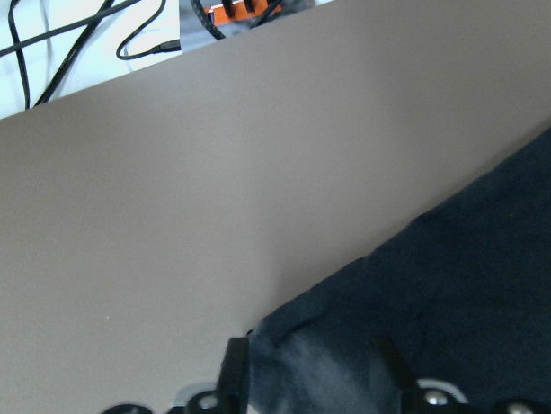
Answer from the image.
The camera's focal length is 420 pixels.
The spot at column 445, row 174: more than 300 mm from the lens or not?
Nope.
how far is it the spot at column 103, row 5 to the spot at column 271, row 362
Roughly is fine.
A string stretched from the spot at column 103, row 5 to the spot at column 271, row 362 would measure 302 mm.
When you look at this photo, can you tell me which of the two, the spot at column 103, row 5 or the spot at column 332, row 115, is positioned farther away from the camera that took it?
Between the spot at column 103, row 5 and the spot at column 332, row 115, the object deeper in the scene is the spot at column 103, row 5.
Is the spot at column 442, row 113 out past 490 mm from the camera?
Nope.
Which lies at the greater depth: the spot at column 55, row 10 or the spot at column 412, row 221?
Comparing how far the spot at column 55, row 10 and the spot at column 412, row 221 are from the camera, the farther is the spot at column 55, row 10.
Give an estimate of the distance between the spot at column 412, row 221 and the spot at column 445, row 174. Roughly is fine.
The real-world distance between the spot at column 412, row 221 and the spot at column 445, row 174 is approximately 29 mm.
